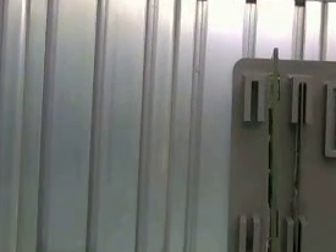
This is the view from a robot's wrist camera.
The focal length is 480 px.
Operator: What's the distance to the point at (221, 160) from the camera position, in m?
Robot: 0.386
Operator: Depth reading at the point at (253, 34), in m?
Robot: 0.386
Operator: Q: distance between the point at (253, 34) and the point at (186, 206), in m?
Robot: 0.149
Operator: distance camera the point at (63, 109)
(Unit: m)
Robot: 0.405
